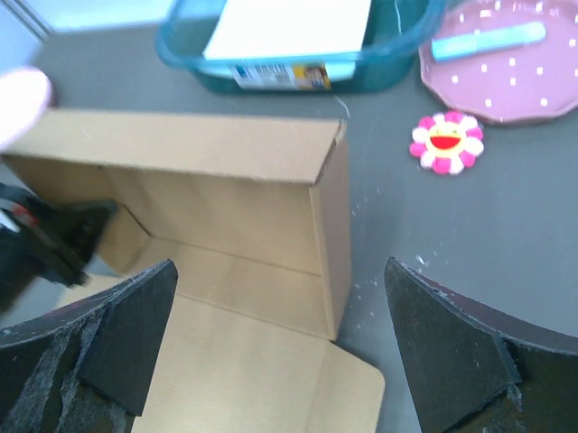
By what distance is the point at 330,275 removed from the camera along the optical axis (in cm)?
25.5

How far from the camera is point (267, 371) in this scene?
1.083 feet

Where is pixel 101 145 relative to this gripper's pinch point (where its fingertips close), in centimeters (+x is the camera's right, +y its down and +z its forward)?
(-13.1, -7.3, 10.3)

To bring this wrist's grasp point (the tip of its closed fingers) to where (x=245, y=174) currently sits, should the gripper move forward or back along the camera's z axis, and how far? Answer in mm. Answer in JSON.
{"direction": "forward", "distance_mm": 55}

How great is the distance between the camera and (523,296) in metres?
0.302

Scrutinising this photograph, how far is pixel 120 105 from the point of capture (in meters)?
0.565

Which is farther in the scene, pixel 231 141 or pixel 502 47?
pixel 502 47

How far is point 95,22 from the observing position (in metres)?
0.710

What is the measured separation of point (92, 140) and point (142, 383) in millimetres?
206

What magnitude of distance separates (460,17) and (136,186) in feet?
1.431

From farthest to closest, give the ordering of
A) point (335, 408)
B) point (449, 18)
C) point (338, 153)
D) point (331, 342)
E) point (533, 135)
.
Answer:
point (449, 18) → point (533, 135) → point (331, 342) → point (335, 408) → point (338, 153)

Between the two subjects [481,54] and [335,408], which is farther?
[481,54]

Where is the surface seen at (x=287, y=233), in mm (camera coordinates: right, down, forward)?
(-1, 12, 321)

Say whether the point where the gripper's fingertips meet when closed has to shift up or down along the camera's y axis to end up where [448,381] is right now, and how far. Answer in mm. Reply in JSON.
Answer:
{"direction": "down", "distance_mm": 23}

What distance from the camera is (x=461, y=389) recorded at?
0.087 metres

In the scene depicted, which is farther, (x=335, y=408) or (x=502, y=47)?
(x=502, y=47)

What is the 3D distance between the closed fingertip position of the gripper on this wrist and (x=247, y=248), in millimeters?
226

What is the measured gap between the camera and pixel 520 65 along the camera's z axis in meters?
0.391

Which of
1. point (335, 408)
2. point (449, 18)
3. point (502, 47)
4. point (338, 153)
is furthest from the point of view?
point (449, 18)

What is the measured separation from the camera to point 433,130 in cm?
37.5

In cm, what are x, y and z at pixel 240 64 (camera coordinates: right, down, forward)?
(-5.6, -18.1, 41.2)

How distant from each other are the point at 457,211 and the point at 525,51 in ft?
0.699

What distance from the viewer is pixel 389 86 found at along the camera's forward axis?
43.2 centimetres

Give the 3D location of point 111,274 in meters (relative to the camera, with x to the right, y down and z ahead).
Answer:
(-0.215, 0.067, 0.427)

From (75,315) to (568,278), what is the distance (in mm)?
361

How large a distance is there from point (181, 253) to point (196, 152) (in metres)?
0.215

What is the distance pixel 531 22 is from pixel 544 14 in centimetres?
1.5
